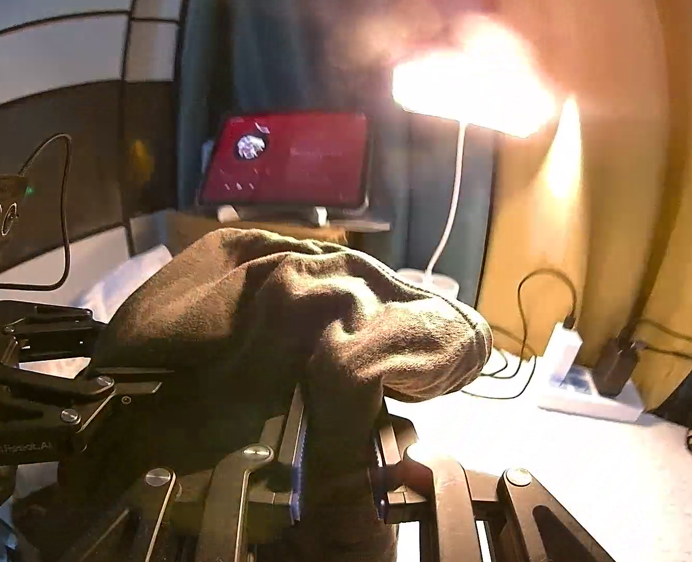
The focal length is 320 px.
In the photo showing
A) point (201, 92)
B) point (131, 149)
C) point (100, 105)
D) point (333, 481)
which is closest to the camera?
point (333, 481)

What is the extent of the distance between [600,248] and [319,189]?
1.192 ft

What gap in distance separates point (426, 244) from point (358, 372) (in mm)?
366

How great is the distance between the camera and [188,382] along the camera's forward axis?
0.121 m

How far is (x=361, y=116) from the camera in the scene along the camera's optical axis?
1.378ft

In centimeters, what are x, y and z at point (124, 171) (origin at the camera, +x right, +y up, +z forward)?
(-34.3, 18.2, 39.0)

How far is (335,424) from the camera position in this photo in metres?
0.093

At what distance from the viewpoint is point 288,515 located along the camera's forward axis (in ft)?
0.193

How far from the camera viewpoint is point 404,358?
0.342ft

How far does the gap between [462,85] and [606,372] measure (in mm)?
365

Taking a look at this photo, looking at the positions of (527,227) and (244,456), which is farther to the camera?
(527,227)

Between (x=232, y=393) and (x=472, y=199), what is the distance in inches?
13.88

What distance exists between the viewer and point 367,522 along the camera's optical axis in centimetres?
8.8

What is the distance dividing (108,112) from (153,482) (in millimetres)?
514

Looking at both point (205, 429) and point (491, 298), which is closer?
point (205, 429)

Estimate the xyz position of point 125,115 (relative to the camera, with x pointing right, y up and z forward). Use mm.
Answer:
(-338, 269, 361)

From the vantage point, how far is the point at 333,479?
0.093m

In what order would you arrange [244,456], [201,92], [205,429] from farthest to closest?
[201,92] → [205,429] → [244,456]

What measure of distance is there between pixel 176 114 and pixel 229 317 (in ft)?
1.660

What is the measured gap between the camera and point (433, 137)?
0.359 m

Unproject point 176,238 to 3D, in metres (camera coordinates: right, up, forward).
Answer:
(-0.265, 0.071, 0.448)

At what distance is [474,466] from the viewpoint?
0.243 meters

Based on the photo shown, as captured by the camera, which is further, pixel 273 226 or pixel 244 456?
pixel 273 226
